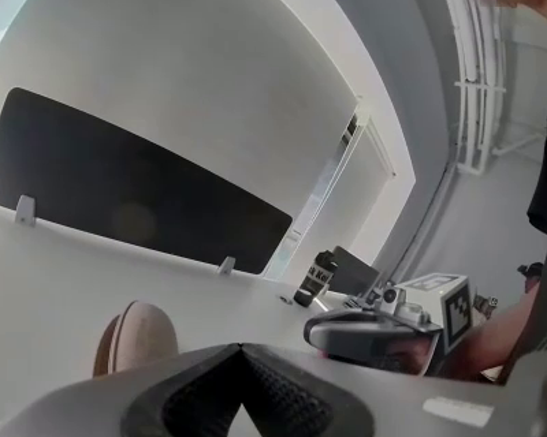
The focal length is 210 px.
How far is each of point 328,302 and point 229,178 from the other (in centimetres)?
73.1

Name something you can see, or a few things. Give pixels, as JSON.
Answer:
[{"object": "case", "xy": [136, 336]}]

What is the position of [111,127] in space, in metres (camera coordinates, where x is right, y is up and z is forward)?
(-0.300, 0.185, 0.312)

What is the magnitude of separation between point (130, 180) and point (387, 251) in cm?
203.4

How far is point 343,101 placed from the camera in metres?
1.016

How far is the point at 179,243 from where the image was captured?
48.6cm

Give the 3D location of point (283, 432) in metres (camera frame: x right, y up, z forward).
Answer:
(0.007, -0.084, 0.057)

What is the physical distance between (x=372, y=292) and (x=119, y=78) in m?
1.873

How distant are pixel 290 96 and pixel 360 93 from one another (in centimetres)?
53.1

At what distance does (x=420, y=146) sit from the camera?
166.7 centimetres

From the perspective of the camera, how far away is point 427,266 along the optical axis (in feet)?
8.951

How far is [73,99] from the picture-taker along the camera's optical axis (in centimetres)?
34.7

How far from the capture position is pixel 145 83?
461 millimetres

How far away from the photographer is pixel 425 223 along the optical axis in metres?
2.611

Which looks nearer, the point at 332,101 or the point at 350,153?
the point at 332,101

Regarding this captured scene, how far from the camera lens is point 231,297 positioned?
0.488 meters

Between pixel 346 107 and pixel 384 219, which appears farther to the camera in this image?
pixel 384 219

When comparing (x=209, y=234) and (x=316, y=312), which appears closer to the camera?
(x=209, y=234)
